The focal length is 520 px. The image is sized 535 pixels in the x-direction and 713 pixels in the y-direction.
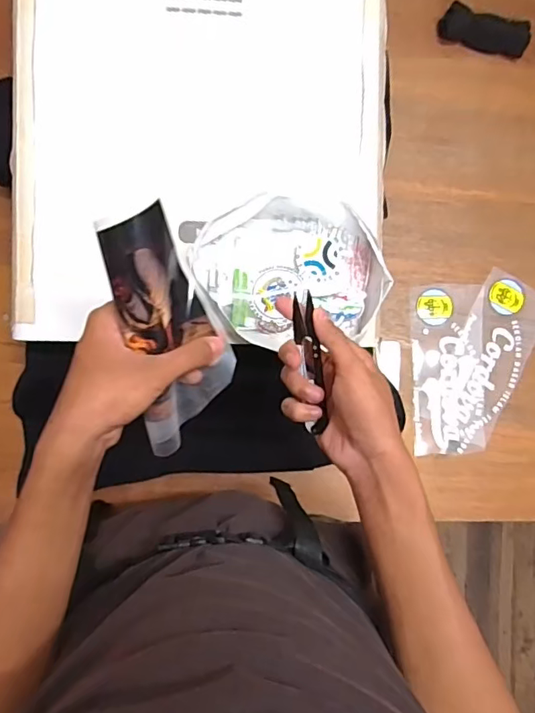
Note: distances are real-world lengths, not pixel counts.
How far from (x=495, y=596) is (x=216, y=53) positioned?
1.605m

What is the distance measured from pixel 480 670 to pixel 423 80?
30.45 inches

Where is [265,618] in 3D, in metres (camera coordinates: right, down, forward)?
(-0.001, 0.163, 0.310)

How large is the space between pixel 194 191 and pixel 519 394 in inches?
21.91

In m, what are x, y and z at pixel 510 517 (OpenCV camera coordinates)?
(0.361, 0.240, 0.753)

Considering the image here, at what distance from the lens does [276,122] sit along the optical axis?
60.3cm

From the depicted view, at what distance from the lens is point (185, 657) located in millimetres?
273

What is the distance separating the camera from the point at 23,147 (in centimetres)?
56.7

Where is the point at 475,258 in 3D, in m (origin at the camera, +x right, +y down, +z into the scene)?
(0.308, -0.144, 0.780)

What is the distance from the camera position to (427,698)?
1.223ft

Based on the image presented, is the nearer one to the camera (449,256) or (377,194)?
(377,194)

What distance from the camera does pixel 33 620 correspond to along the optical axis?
0.339 m

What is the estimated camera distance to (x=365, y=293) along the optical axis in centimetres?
57.5

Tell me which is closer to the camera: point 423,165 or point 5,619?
point 5,619

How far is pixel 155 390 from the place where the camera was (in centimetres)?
37.3

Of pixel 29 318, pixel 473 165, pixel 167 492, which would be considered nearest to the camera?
pixel 29 318

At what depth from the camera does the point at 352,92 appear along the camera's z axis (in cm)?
60.1

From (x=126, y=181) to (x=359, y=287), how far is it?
283 mm

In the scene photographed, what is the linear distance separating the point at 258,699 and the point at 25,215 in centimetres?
52.0

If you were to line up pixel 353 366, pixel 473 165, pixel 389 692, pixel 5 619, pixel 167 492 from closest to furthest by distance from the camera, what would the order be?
pixel 389 692 → pixel 5 619 → pixel 353 366 → pixel 167 492 → pixel 473 165

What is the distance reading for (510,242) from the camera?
786 millimetres

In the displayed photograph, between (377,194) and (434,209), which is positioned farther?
(434,209)

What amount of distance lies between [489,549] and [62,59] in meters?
1.589
